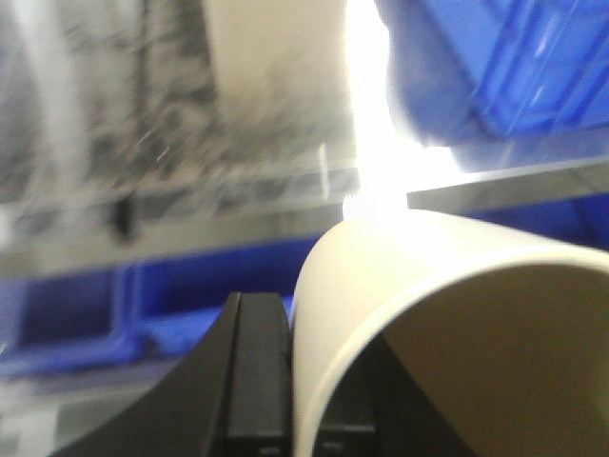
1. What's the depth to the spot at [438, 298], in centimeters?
15.2 centimeters.
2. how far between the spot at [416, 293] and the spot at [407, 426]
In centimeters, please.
2.1 centimeters.
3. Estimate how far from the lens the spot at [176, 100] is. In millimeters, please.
505 millimeters.
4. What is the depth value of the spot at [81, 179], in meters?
0.438 meters.
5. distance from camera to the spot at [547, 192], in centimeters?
43.6 centimeters.
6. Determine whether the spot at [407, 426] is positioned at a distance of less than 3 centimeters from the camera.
Nope.
